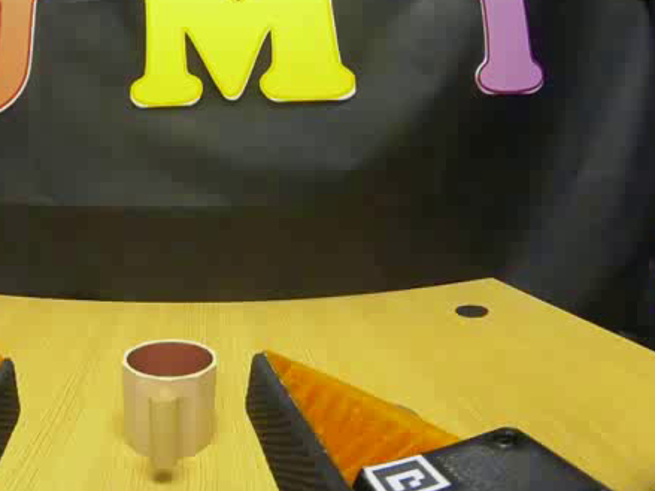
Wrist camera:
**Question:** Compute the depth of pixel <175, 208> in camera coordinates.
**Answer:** Depth: 633 mm.

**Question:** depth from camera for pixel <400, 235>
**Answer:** Around 735 mm.

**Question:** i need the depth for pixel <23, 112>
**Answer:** I'd estimate 562 mm.

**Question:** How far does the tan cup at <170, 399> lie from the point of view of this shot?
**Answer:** Approximately 290 mm.

